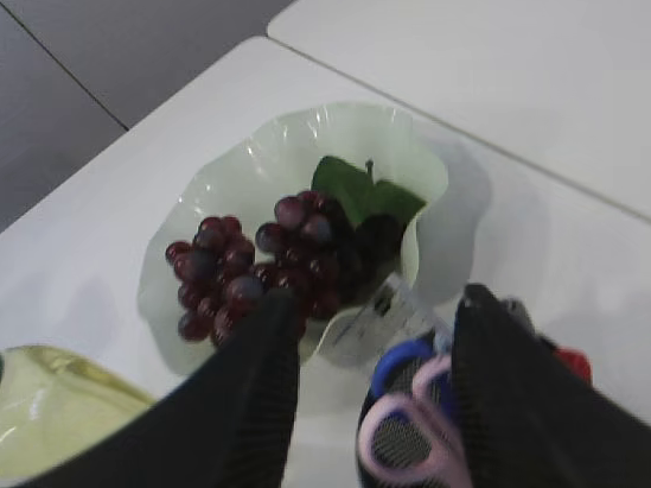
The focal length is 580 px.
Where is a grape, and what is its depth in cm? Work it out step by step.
Position in the image: (288, 209)
Endpoints: (279, 201), (301, 223)
Apparent size = sqrt((301 - 279)^2 + (223 - 201)^2) = 31 px
Actual size: about 1.8 cm
Depth = focal length * actual size / apparent size = 580 * 1.8 / 31 = 33.7 cm
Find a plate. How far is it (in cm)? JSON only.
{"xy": [270, 166], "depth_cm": 46.0}
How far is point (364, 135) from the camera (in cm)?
42.0
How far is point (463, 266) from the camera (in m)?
0.359
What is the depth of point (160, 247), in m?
0.411
